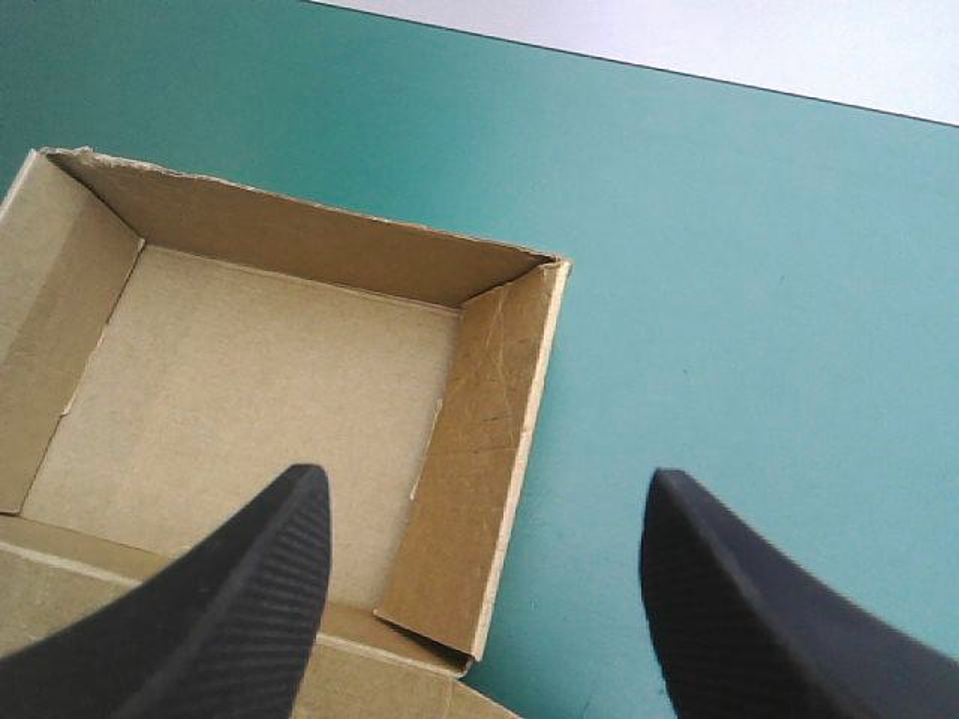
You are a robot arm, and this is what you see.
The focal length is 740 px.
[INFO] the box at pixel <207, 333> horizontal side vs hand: Left.
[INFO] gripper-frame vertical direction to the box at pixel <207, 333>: Down.
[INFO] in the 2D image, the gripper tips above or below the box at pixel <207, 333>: Below.
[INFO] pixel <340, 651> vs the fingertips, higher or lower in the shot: Lower.
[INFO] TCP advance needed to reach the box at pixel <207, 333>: 32.1 centimetres.
